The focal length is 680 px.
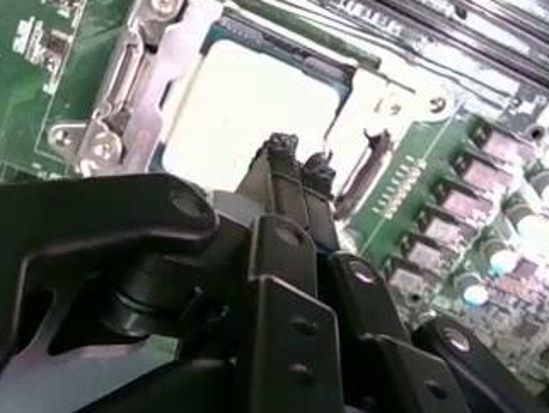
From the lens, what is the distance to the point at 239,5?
179mm

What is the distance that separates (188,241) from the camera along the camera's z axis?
4.16 inches

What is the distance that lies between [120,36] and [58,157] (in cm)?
4.4

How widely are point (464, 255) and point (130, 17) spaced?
0.420ft

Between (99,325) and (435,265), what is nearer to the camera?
(99,325)

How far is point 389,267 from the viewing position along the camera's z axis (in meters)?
0.22

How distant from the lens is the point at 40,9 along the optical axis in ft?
0.59

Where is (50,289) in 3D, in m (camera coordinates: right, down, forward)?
(-0.031, 0.011, 0.091)

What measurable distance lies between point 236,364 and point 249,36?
0.12 m

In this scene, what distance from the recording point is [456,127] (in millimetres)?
203

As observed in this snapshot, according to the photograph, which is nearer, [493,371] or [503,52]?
[493,371]

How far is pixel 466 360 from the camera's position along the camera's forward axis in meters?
0.11

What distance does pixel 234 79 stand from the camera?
18.3 cm

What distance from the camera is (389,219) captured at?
21.7 cm

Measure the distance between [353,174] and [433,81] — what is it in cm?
3.5

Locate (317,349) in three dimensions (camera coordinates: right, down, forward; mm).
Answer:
(6, 19, 88)

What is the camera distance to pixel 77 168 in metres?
0.20

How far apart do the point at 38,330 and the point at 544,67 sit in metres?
0.16

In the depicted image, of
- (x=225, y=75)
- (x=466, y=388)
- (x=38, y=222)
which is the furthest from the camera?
(x=225, y=75)

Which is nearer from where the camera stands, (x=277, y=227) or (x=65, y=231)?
(x=65, y=231)

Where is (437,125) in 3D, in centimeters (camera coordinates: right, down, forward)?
(4.7, -2.3, 20.2)

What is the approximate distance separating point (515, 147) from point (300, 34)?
70 millimetres

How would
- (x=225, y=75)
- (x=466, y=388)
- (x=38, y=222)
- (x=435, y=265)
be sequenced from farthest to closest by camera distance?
(x=435, y=265) > (x=225, y=75) > (x=466, y=388) > (x=38, y=222)
